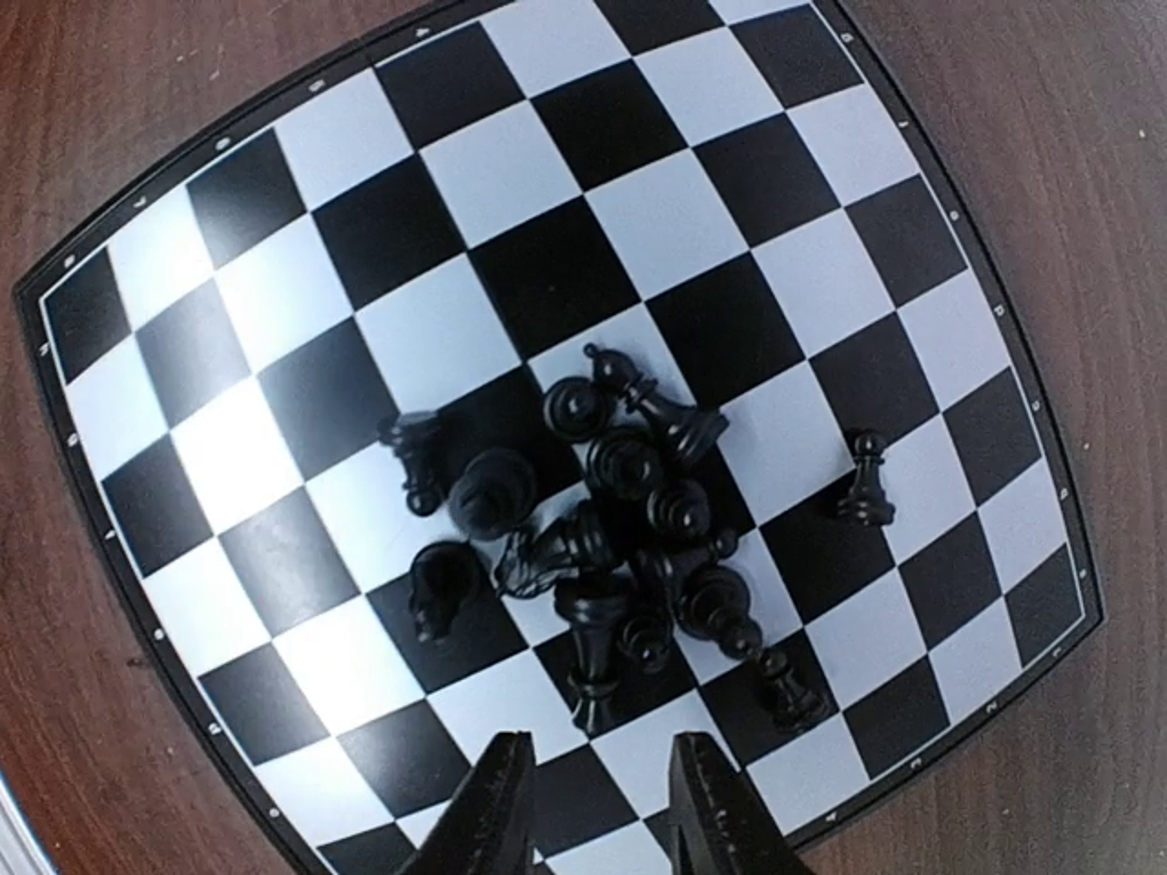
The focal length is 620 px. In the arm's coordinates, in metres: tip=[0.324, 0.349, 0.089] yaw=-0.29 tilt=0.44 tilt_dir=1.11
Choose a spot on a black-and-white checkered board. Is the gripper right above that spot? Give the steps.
Black-and-white checkered board: at (679, 183)
Going straight down, the gripper lands at: (586, 669)
Gap right in the picture ~ 0.026 m
Gap up in the picture ~ 0.119 m
Picture right, in the arm's axes = (cos(yaw), sin(yaw)) = (cos(-0.29), sin(-0.29)) = (0.958, -0.286)
Picture up, in the arm's axes = (-sin(yaw), cos(yaw)) = (0.286, 0.958)
Move = gap right * picture right + gap up * picture up = 0.026 * (0.958, -0.286) + 0.119 * (0.286, 0.958) = (0.059, 0.107) m
Goal = tip + move = (0.324, 0.349) + (0.059, 0.107) = (0.383, 0.456) m
Length of the move = sqrt(0.059**2 + 0.107**2) = 0.122 m
Lined up (within 0.02 m)? 0.122 >= 0.02, so no
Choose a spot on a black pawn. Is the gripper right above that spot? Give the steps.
Black pawn: at (865, 505)
Going straight down, the gripper lands at: (586, 669)
Gap right in the picture ~ 0.069 m
Gap up in the picture ~ 0.036 m
Picture right, in the arm's axes = (cos(yaw), sin(yaw)) = (cos(-0.29), sin(-0.29)) = (0.958, -0.286)
Picture up, in the arm's axes = (-sin(yaw), cos(yaw)) = (0.286, 0.958)
Move = gap right * picture right + gap up * picture up = 0.069 * (0.958, -0.286) + 0.036 * (0.286, 0.958) = (0.076, 0.015) m
Goal = tip + move = (0.324, 0.349) + (0.076, 0.015) = (0.400, 0.364) m
Length of the move = sqrt(0.076**2 + 0.015**2) = 0.077 m
Lined up (within 0.02 m)? 0.077 >= 0.02, so no
